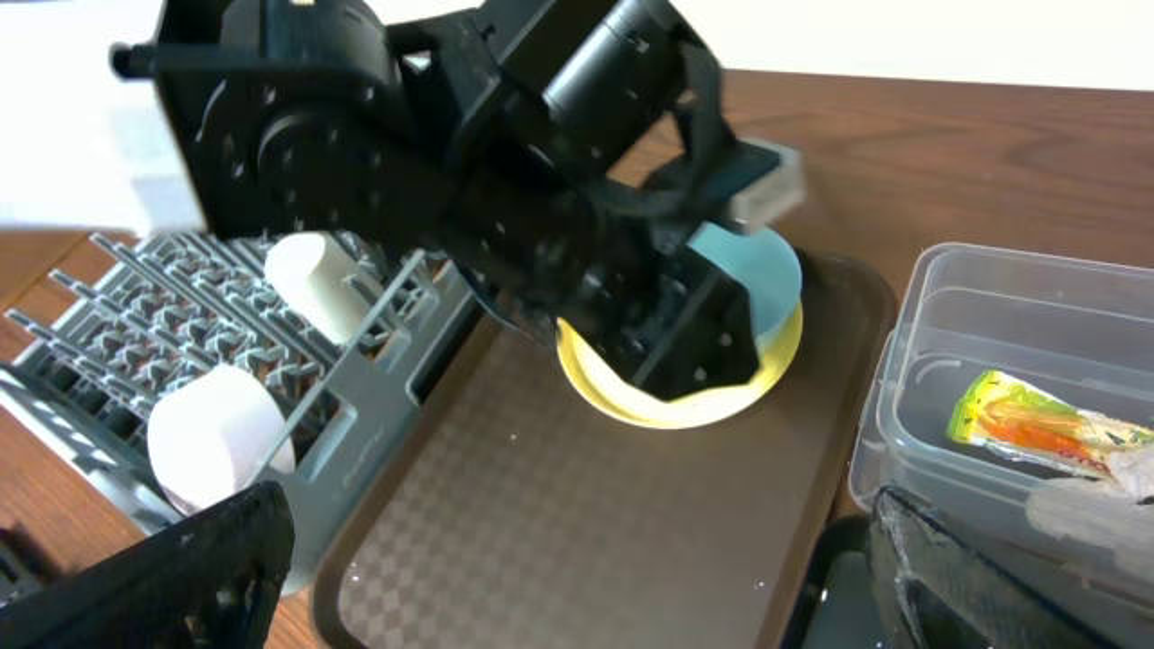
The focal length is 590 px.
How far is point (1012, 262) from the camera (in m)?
0.310
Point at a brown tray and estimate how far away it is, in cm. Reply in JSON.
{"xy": [559, 529], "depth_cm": 39.6}
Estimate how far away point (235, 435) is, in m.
0.398
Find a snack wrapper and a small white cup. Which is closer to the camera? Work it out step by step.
Snack wrapper: at (1016, 420), depth ≈ 33.4 cm
Small white cup: at (219, 420), depth ≈ 39.7 cm
Comparison: 33.4 < 39.7
Answer: snack wrapper
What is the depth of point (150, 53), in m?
0.148
